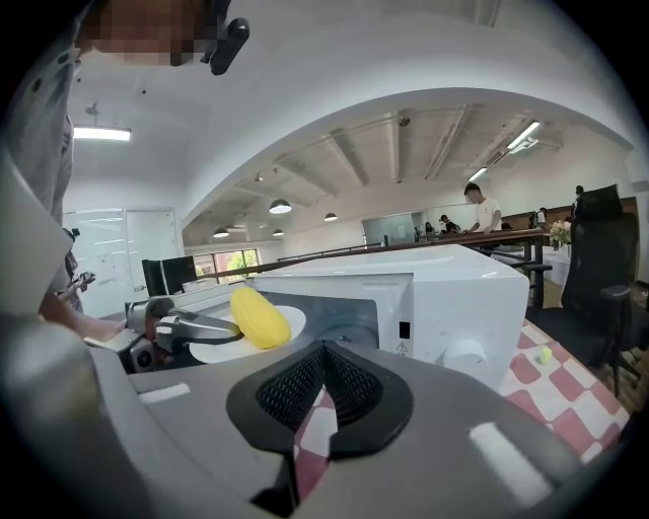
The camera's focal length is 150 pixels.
The distance separating the white box-shaped microwave located at (457,295) and the small dark rectangular label located at (403,329) is roughly 8 centimetres.
As far as I can tell, the spot at pixel (398,179) is 457 centimetres from the camera.
The estimated depth of the spot at pixel (245,261) from the camera is 494 centimetres.
In this image, the depth of the white box-shaped microwave located at (457,295) is roughly 10 centimetres.
Weighing the small dark rectangular label located at (403,329) against the spot at pixel (371,215) for camera distance, the nearer is the small dark rectangular label located at (403,329).
The Euclidean distance from the spot at pixel (398,179) to the spot at pixel (308,157) measures 312 centimetres.
